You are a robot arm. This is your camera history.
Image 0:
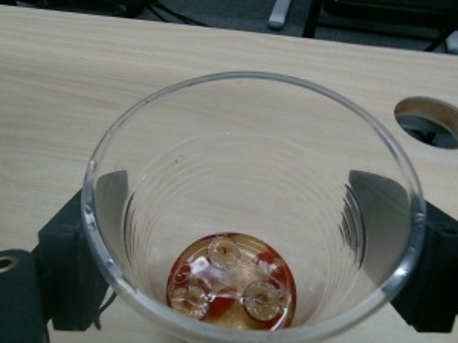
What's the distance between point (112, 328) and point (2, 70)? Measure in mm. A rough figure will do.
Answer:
Approx. 213 millimeters.
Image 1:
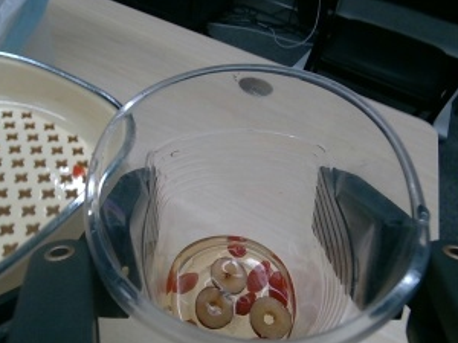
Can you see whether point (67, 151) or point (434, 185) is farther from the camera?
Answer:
Point (434, 185).
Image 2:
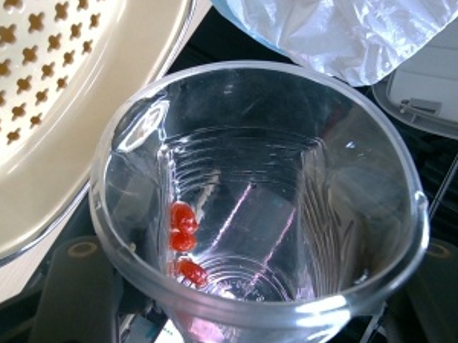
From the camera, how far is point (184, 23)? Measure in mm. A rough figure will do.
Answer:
Approx. 147 millimeters.
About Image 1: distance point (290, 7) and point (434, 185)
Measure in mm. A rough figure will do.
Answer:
Approx. 2114 millimeters.
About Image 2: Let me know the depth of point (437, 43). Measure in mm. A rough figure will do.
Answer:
Approx. 341 millimeters.
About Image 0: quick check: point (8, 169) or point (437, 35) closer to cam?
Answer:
Point (8, 169).
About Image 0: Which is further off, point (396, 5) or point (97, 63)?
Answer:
Point (396, 5).
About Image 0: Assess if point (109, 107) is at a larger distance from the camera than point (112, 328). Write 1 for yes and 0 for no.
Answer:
1
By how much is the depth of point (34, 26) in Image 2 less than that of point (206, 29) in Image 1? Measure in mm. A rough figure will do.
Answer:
1821 millimeters.
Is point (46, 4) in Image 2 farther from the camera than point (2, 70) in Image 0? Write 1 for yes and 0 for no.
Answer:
0
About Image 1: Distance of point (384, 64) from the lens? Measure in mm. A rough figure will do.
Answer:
Approx. 1093 millimeters.
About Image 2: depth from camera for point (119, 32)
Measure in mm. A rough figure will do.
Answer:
Approx. 142 millimeters.
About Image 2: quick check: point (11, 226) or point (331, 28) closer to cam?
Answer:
Point (11, 226).
